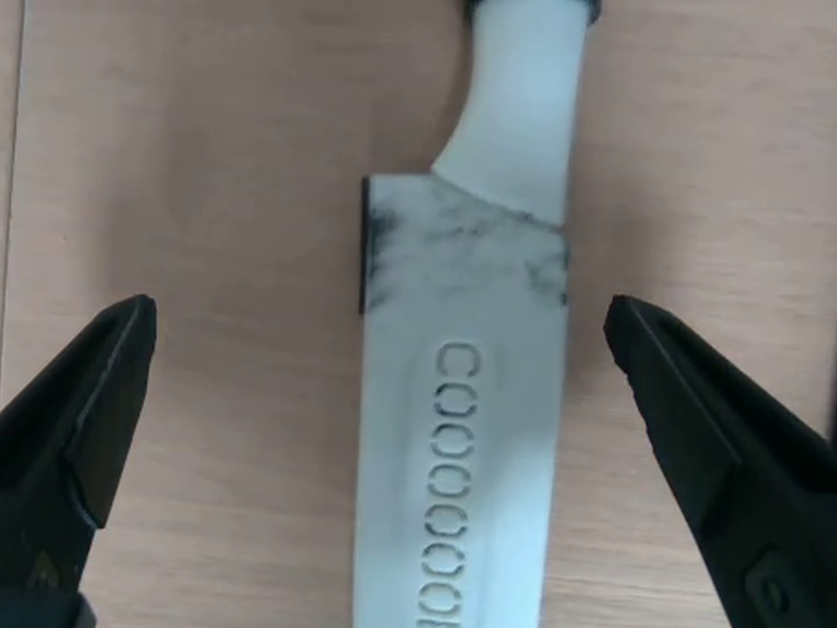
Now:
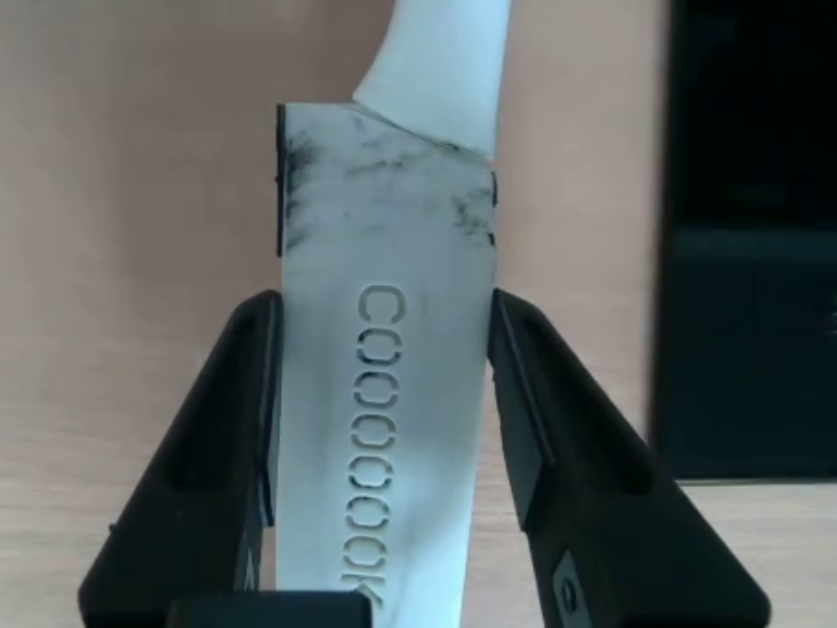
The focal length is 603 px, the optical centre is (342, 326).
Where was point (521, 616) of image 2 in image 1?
out of view
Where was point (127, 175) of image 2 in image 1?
[194, 137]
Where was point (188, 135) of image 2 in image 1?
[268, 93]
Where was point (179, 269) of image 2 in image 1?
[243, 251]
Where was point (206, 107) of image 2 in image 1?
[292, 62]
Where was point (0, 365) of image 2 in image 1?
[33, 345]
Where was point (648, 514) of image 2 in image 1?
on the gripper
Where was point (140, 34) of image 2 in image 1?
out of view
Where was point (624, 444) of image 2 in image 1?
on the gripper
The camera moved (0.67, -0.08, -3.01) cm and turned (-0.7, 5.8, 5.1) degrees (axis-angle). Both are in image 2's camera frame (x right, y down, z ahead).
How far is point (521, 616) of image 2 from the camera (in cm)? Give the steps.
Same point in image 1: out of view, so can't triangulate
Depth ≈ 17.9 cm
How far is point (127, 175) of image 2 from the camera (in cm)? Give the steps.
Same point in image 1: (194, 137)
Lens distortion: small
With the camera's turn undone = (194, 137) rotated by (0.7, -5.8, -5.1) degrees = (109, 140)
Shift in y = 140 - 175 = -35 px
Pixels from centre = 140 - 326 = -186 px
Depth = (focal length × move down - pixels from centre × move ahead) / shift = (603 × (-0.08) - (-186) × (-3.01)) / (-35) = (-48.24 - 559.86) / (-35) = -608.1 / (-35) = 17.4 cm
